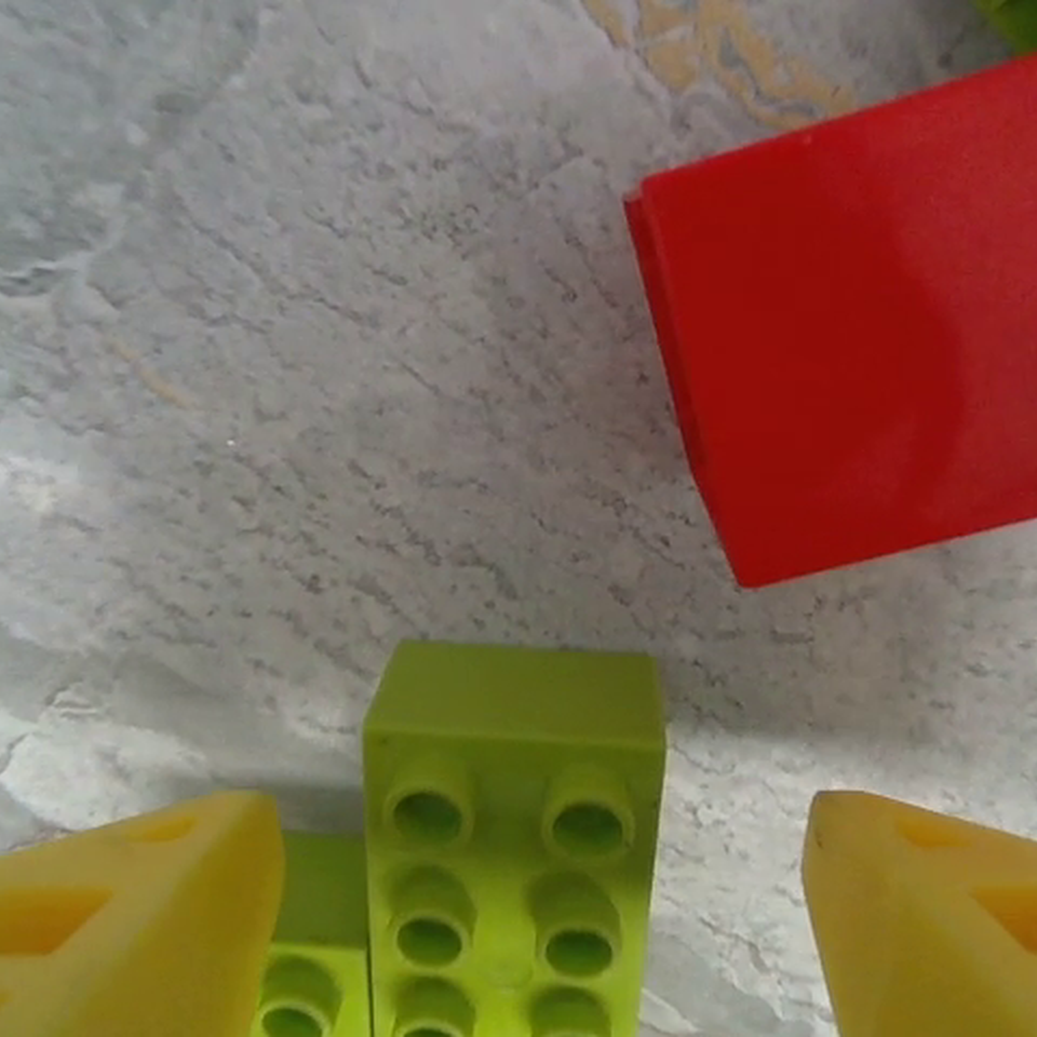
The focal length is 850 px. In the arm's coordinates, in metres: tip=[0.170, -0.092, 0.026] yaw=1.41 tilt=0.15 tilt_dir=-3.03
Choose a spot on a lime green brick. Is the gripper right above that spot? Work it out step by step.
Lime green brick: pixel (515, 832)
Spot straight below the gripper: (540, 838)
Offset right in the picture ≈ -0.002 m
Offset up in the picture ≈ 0.003 m
Picture right, in the arm's axes = (cos(yaw), sin(yaw)) = (cos(1.41), sin(1.41)) = (0.160, 0.987)
Picture up, in the arm's axes = (-sin(yaw), cos(yaw)) = (-0.987, 0.160)
Move = offset right * picture right + offset up * picture up = -0.002 * (0.160, 0.987) + 0.003 * (-0.987, 0.160) = (-0.003, -0.001) m
Goal = tip + move = (0.170, -0.092) + (-0.003, -0.001) = (0.167, -0.093) m
Length of the move = sqrt((-0.003)^2 + (-0.001)^2) = 0.003 m
Lined up (within 0.02 m)? 0.003 < 0.02, so yes
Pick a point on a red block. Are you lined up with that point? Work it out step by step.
Red block: pixel (932, 327)
Spot straight below the gripper: (540, 838)
Offset right in the picture ≈ 0.028 m
Offset up in the picture ≈ 0.056 m
Picture right, in the arm's axes = (cos(yaw), sin(yaw)) = (cos(1.41), sin(1.41)) = (0.160, 0.987)
Picture up, in the arm's axes = (-sin(yaw), cos(yaw)) = (-0.987, 0.160)
Move = offset right * picture right + offset up * picture up = 0.028 * (0.160, 0.987) + 0.056 * (-0.987, 0.160) = (-0.051, 0.037) m
Goal = tip + move = (0.170, -0.092) + (-0.051, 0.037) = (0.119, -0.055) m
Length of the move = sqrt((-0.051)^2 + 0.037^2) = 0.063 m
Lined up (within 0.02 m)? 0.063 >= 0.02, so no
